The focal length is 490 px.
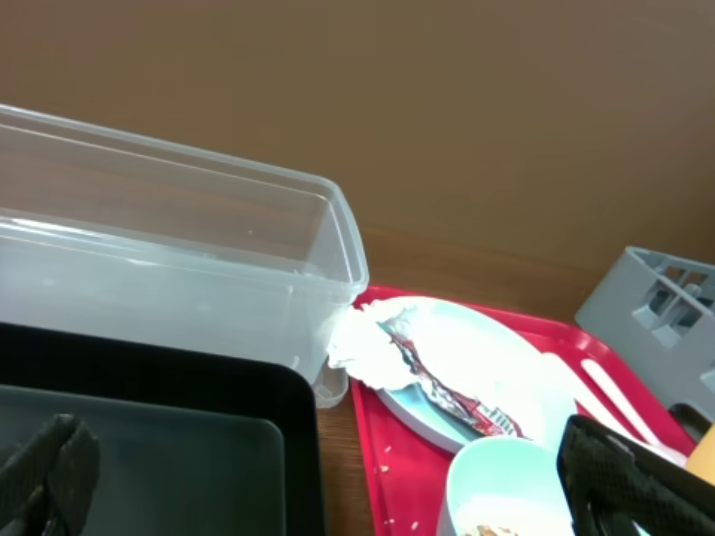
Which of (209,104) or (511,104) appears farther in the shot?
(511,104)

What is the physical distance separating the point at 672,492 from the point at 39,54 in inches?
24.14

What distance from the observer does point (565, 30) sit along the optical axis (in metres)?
0.57

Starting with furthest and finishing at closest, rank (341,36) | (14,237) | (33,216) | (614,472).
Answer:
1. (341,36)
2. (33,216)
3. (14,237)
4. (614,472)

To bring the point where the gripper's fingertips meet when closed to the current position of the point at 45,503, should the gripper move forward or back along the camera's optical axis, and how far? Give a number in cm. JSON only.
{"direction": "back", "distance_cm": 1.7}

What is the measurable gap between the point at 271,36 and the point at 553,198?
0.43 m

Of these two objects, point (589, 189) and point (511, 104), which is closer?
point (511, 104)

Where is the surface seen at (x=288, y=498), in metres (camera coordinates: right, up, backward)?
(-0.039, -0.130, -0.270)

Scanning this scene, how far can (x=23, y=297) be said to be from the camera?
26.3 cm

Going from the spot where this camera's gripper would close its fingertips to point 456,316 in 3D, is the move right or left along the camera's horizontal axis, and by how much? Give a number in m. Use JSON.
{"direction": "right", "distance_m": 0.102}

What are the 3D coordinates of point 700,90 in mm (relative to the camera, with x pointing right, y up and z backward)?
(433, 225, -633)

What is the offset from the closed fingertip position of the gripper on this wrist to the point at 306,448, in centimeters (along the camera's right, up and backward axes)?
(-2.3, -7.0, -18.1)

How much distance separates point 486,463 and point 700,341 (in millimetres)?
278

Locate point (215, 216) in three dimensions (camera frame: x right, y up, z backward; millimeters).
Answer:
(-131, 47, -437)

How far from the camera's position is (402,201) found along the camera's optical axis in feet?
2.12

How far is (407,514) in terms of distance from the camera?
0.946ft

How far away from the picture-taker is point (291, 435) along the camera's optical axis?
11.76 inches

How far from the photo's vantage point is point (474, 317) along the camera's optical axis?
47.9 centimetres

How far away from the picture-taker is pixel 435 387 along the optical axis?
0.36 meters

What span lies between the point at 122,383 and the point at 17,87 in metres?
0.40

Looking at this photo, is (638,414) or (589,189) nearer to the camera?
(638,414)

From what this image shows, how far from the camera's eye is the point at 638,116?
0.64 m

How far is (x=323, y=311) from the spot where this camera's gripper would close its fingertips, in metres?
0.21

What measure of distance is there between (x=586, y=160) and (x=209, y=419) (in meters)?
0.59

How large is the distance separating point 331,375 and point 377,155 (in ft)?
1.09

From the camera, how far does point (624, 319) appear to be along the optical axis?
20.72 inches

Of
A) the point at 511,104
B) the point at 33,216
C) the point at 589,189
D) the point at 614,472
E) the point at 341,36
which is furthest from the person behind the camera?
the point at 589,189
